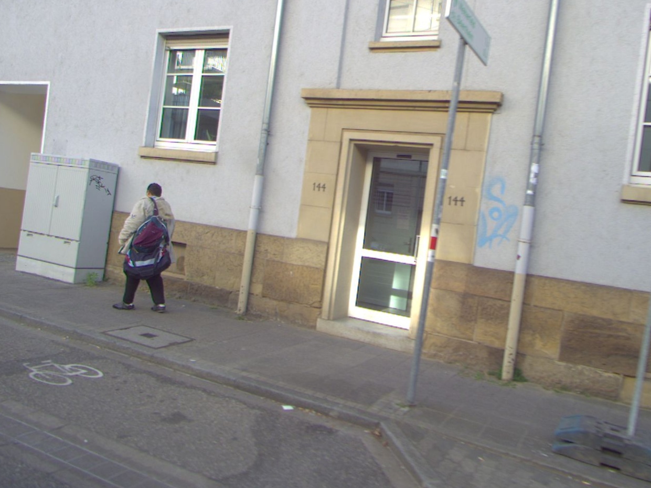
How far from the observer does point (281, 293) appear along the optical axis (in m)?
6.95

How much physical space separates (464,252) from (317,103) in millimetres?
2681

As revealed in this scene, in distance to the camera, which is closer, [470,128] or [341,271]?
[470,128]

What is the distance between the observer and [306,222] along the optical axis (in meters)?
6.81

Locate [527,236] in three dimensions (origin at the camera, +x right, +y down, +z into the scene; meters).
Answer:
(2.14, -0.08, 5.30)

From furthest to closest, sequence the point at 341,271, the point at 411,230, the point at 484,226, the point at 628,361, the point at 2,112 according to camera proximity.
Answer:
1. the point at 2,112
2. the point at 411,230
3. the point at 341,271
4. the point at 484,226
5. the point at 628,361

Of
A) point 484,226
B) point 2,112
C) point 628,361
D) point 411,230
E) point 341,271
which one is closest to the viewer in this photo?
point 628,361

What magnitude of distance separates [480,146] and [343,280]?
239 centimetres

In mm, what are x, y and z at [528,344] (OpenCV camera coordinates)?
(2169, 1035, 5356)

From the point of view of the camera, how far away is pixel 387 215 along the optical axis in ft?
27.2

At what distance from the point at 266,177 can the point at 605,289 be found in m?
4.42

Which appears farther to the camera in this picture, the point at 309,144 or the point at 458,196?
the point at 309,144

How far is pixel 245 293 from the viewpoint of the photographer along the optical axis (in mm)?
7102

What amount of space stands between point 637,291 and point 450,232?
6.55ft

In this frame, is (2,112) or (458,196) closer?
(458,196)

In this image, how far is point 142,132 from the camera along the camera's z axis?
27.4ft

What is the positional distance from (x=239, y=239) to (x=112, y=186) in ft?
8.39

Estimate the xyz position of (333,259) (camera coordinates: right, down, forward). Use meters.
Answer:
(0.11, 0.18, 6.61)

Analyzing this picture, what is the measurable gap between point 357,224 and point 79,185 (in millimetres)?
4336

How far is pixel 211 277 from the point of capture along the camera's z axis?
24.7 feet

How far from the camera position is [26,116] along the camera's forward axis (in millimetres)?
11640

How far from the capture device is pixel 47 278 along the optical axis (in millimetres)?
8408

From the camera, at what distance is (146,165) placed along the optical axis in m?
8.29
